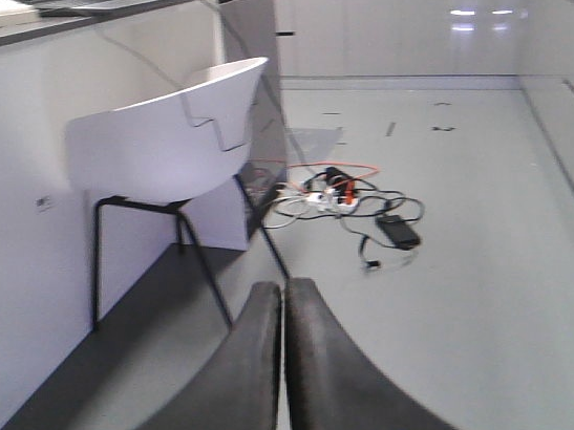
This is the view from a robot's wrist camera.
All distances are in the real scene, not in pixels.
Going straight from the point at (342, 14) to the point at (508, 276) covers 8.8 ft.
The point at (508, 276) has a depth from the camera of 5.7 ft.
The point at (342, 14) appears at a camera distance of 12.4 ft.
The depth of the point at (374, 213) is 7.1 ft.
